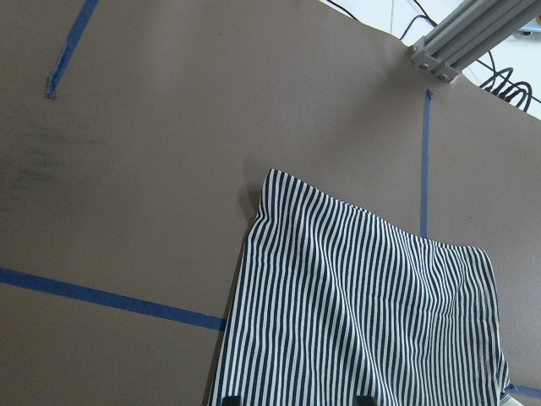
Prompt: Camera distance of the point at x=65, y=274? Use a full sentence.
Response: The point at x=65, y=274 sits 29.2 cm from the camera.

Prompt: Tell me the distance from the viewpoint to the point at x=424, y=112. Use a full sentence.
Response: The point at x=424, y=112 is at a depth of 50.5 cm.

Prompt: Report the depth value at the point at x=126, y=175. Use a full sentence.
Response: The point at x=126, y=175 lies at roughly 33.1 cm from the camera.

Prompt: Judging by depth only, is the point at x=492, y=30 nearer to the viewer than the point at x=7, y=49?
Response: No.

